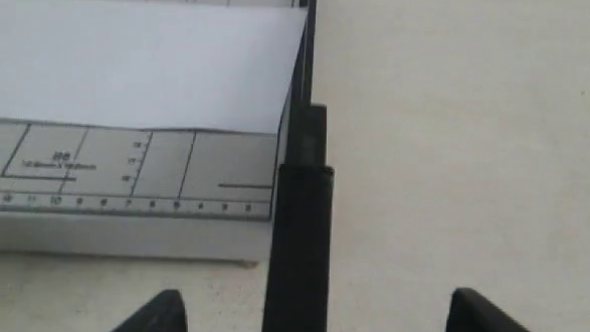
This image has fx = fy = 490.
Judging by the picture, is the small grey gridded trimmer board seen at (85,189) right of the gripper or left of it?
Left.
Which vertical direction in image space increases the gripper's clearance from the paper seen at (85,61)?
Down.
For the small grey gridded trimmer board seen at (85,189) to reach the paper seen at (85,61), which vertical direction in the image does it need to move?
Up.
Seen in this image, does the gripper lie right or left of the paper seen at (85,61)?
Right.
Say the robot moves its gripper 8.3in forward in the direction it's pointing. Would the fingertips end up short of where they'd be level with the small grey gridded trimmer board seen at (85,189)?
No.
